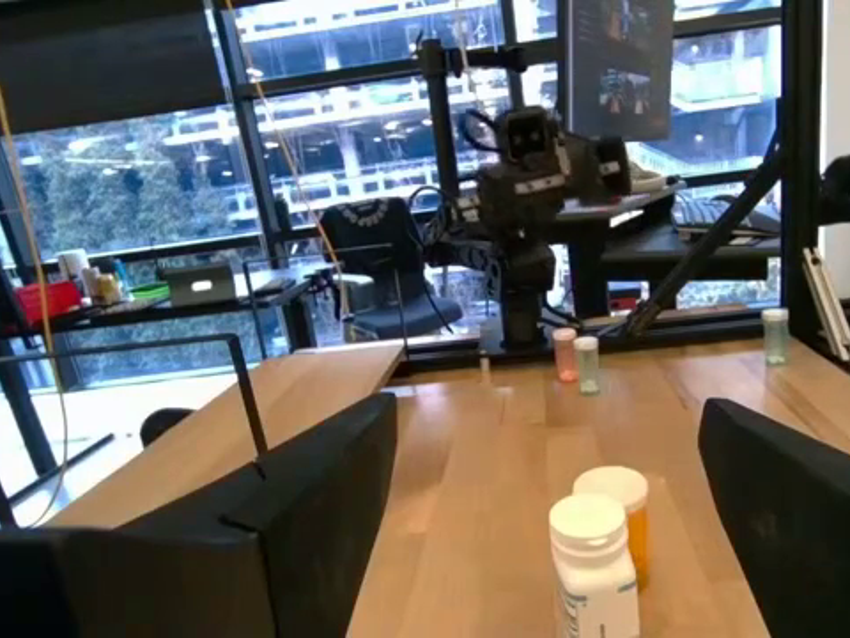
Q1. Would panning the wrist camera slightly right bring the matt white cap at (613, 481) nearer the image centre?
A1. yes

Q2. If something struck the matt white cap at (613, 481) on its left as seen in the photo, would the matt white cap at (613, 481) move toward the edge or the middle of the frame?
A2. the edge

